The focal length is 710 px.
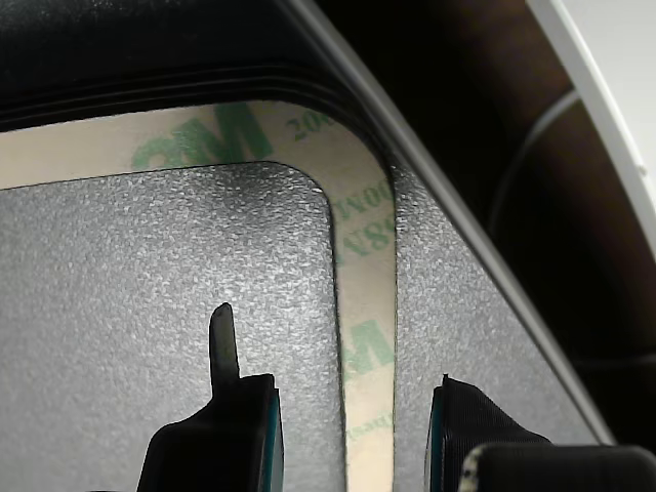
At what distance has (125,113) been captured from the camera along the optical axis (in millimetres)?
108

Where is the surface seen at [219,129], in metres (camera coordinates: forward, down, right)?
(0.111, -0.021, -0.019)

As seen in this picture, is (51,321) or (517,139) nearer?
(51,321)

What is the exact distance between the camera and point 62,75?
0.126 metres

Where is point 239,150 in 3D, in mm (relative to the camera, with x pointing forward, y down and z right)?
(113, -18, -16)

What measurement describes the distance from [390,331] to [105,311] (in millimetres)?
68

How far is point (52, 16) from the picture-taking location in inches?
4.73

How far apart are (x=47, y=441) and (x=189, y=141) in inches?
4.46

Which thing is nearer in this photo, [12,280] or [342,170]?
[342,170]

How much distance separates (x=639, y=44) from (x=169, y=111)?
5.25 inches

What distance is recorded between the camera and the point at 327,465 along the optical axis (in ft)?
0.621

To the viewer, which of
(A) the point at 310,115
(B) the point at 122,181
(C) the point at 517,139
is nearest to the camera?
(A) the point at 310,115

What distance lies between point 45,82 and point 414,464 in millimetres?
140

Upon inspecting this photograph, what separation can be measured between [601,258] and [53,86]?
0.456 m

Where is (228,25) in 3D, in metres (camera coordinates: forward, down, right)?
(0.126, -0.045, -0.021)

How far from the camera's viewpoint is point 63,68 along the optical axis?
0.125 meters

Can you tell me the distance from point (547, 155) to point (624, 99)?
0.917 ft

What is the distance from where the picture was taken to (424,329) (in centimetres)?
16.8

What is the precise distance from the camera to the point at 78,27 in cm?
12.2

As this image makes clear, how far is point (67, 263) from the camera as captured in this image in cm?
15.0

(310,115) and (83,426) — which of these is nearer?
(310,115)

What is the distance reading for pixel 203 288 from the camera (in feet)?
0.512

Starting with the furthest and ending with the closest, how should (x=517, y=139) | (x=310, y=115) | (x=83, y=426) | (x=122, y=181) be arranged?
(x=517, y=139) → (x=83, y=426) → (x=122, y=181) → (x=310, y=115)
